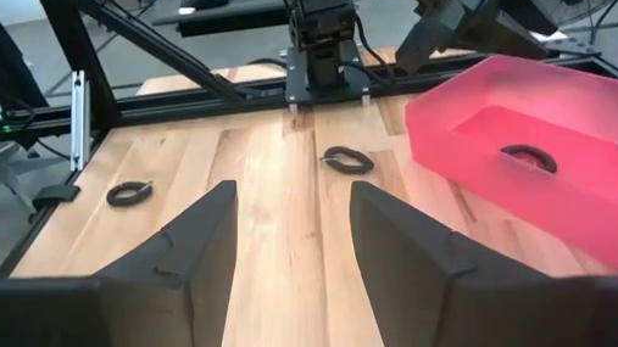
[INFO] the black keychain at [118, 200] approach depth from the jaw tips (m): 0.328
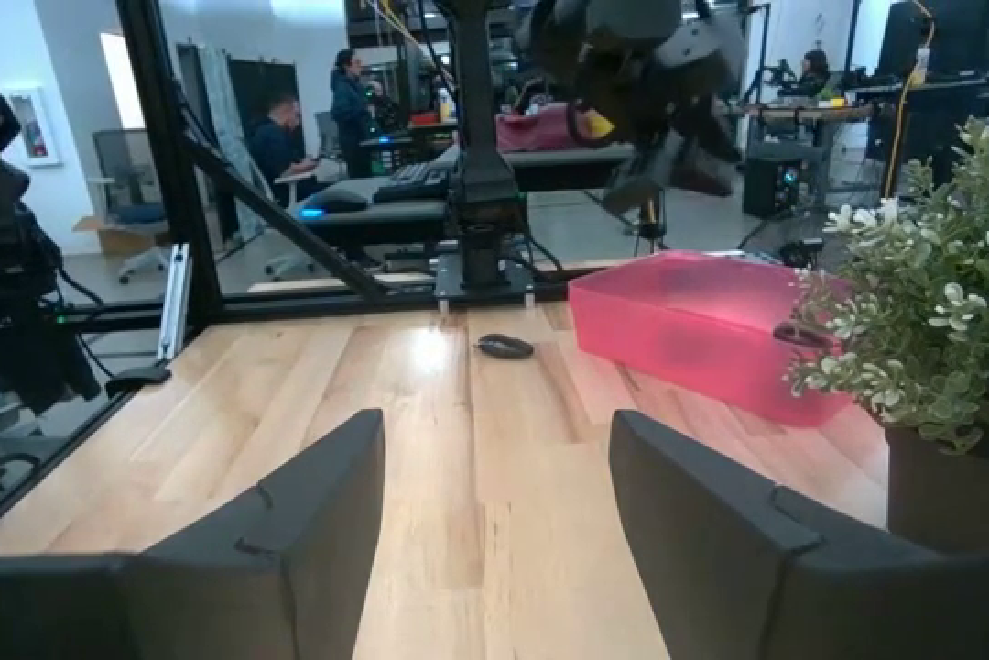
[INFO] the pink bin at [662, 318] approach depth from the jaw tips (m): 0.382
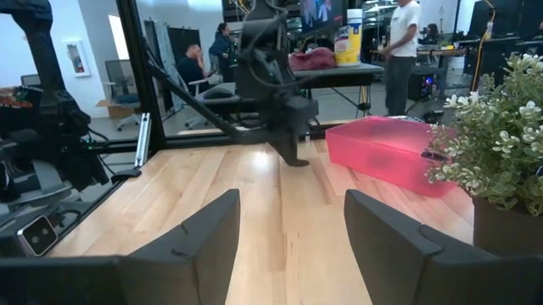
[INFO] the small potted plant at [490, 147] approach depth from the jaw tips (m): 0.133
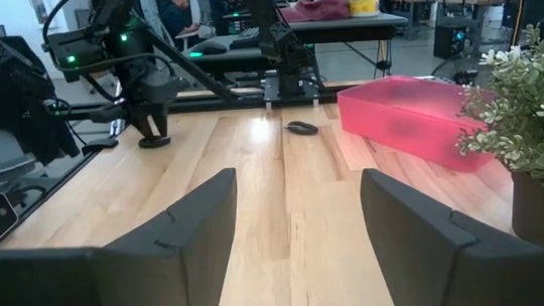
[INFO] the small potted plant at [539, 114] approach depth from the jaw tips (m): 0.122
